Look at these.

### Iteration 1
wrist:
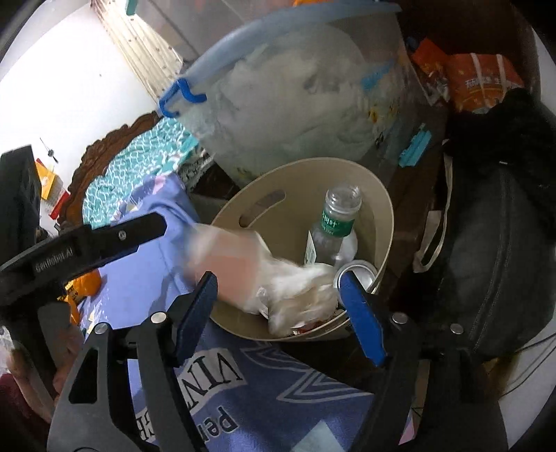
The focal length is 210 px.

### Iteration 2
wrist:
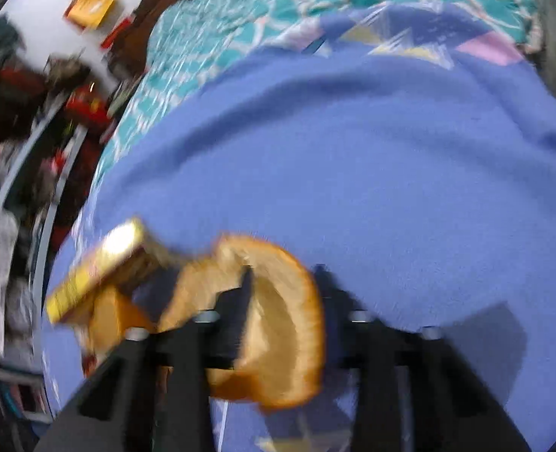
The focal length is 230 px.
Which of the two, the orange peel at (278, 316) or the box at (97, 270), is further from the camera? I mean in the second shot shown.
box

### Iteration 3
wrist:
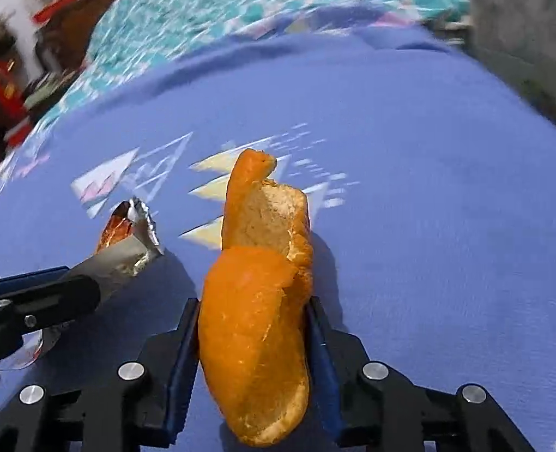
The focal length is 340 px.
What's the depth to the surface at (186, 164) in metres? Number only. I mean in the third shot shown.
0.276
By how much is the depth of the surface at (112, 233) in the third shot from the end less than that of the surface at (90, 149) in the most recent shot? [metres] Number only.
0.285
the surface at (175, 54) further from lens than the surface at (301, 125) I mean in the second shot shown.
Yes.
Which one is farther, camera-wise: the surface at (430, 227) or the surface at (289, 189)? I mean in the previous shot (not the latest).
surface at (289, 189)
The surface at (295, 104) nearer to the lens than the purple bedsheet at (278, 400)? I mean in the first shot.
No.
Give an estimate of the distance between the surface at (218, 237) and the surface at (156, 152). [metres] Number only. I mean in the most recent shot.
0.158
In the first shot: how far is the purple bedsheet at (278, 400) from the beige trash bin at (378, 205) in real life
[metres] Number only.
0.194
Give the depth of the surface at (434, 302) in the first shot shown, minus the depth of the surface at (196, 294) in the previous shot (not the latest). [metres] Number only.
0.153
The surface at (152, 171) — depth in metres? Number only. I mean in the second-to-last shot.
0.260
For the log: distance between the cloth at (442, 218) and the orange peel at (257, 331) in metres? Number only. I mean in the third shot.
0.132
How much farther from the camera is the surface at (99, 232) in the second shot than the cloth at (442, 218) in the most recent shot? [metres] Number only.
0.134
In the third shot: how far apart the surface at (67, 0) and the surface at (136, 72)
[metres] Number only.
1.680
